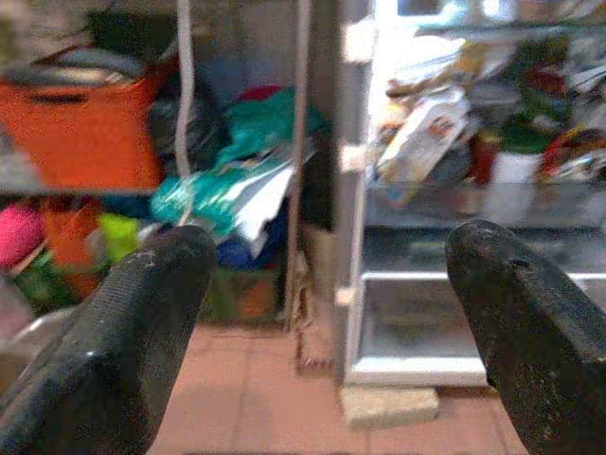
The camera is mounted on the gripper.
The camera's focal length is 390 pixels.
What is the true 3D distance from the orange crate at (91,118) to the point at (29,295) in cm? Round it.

They're about 52 cm apart.

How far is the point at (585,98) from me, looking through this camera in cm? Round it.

Roughly 62 cm from the viewpoint.

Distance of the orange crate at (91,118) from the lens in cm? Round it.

That's 62 cm.

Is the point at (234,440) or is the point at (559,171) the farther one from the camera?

the point at (234,440)

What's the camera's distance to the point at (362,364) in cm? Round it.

The camera is 78 cm from the point at (362,364).

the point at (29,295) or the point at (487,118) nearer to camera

The point at (487,118) is nearer the lens.

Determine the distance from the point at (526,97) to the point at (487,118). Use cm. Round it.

Looks like 8 cm.

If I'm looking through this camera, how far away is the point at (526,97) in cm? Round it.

Approximately 65 cm.

